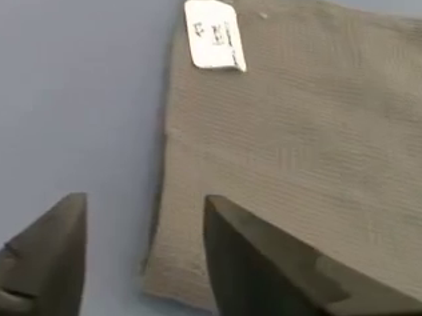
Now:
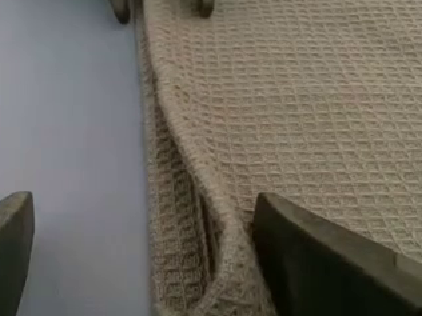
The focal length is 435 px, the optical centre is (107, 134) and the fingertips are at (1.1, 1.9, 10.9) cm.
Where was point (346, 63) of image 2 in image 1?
[288, 160]
